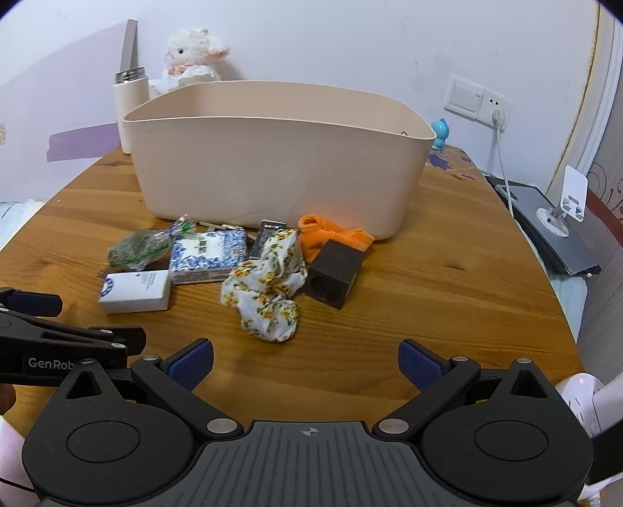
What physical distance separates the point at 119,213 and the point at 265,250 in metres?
0.22

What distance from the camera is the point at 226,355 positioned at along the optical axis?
0.19 meters

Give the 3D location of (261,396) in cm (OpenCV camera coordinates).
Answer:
(-3.2, 7.9, 17.3)

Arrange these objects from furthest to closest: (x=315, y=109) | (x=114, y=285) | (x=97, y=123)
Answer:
(x=97, y=123) → (x=315, y=109) → (x=114, y=285)

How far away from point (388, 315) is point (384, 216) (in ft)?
0.30

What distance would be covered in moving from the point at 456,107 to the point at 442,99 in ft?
0.12

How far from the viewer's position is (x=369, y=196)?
0.24m

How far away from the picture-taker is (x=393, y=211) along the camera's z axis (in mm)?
253

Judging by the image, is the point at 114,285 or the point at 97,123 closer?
the point at 114,285

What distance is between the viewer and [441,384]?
0.242 ft

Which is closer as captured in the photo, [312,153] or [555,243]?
[312,153]

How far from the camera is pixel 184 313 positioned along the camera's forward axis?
0.21 meters

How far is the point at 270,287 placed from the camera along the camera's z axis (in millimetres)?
201

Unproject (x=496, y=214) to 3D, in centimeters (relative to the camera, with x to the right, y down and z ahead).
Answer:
(28.9, -9.2, 38.1)

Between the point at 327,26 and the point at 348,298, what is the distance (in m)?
0.59

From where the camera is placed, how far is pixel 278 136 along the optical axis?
199mm

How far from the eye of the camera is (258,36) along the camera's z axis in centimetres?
48.2

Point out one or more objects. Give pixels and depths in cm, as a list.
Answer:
- bin (280,155): 21.1 cm
